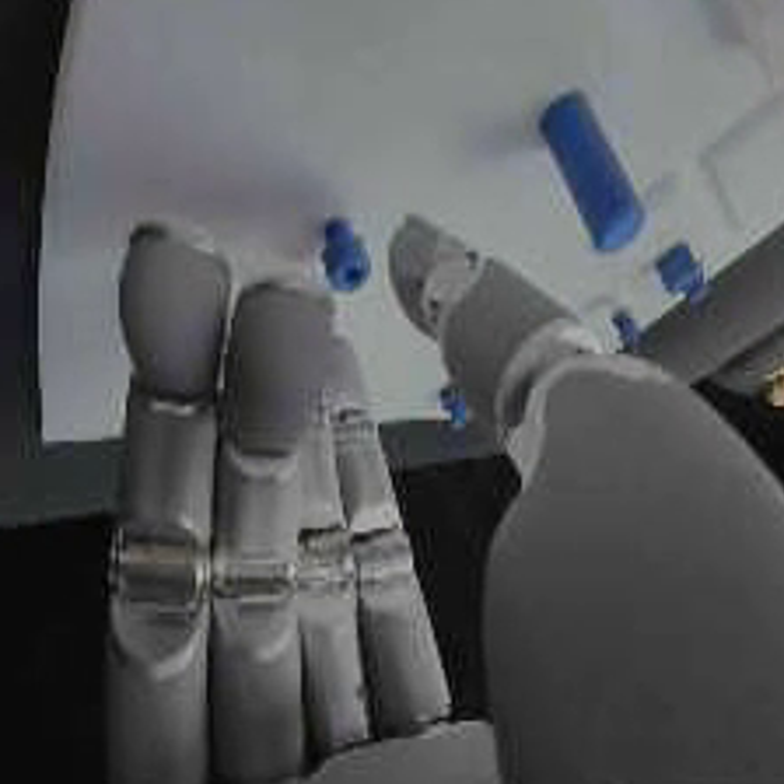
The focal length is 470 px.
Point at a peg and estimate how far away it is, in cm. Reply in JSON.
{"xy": [586, 166], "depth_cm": 11.5}
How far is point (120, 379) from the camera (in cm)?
15.0
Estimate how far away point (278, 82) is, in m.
0.089
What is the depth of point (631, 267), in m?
0.253
